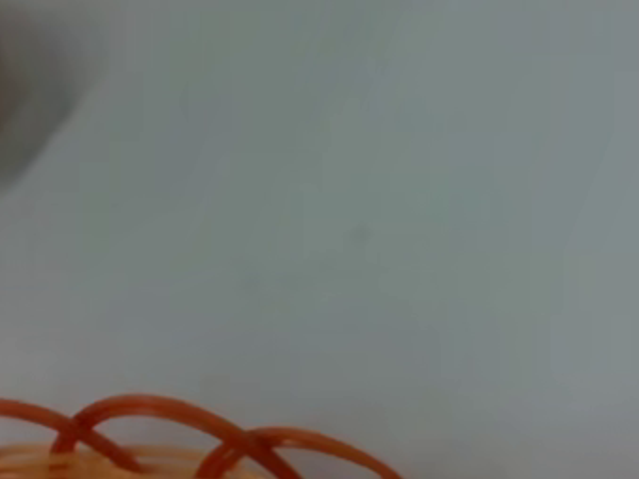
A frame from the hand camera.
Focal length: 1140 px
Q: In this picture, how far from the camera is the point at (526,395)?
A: 23.1 centimetres
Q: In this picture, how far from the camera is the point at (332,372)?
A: 24.0 centimetres
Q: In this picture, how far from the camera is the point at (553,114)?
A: 25.4 centimetres
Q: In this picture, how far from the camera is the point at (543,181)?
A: 24.8 centimetres
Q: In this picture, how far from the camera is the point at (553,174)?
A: 24.8 centimetres
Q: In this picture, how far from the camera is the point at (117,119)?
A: 27.3 centimetres
